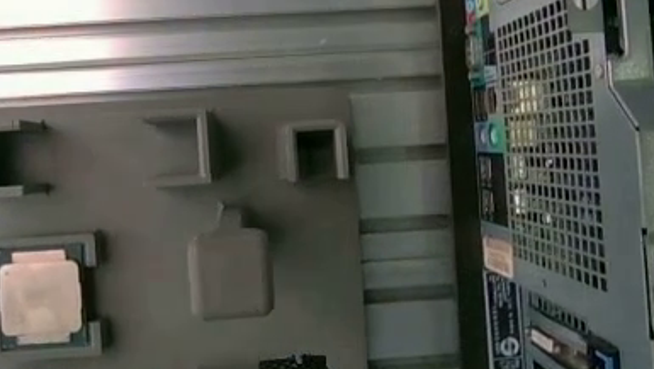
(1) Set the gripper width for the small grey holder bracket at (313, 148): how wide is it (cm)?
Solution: Something like 3.4 centimetres.
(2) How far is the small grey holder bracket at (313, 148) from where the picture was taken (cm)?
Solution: Close to 36.6 centimetres.
